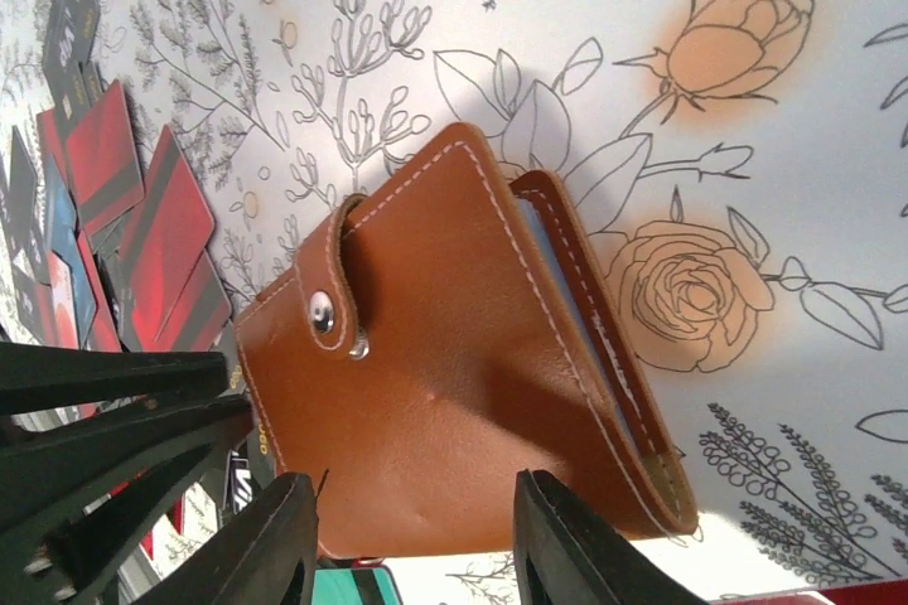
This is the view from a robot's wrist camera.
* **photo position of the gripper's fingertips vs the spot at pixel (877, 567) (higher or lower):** higher
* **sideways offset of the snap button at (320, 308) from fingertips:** 2.3 centimetres left
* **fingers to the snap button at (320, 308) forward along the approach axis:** 3.8 centimetres
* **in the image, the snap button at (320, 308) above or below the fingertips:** above
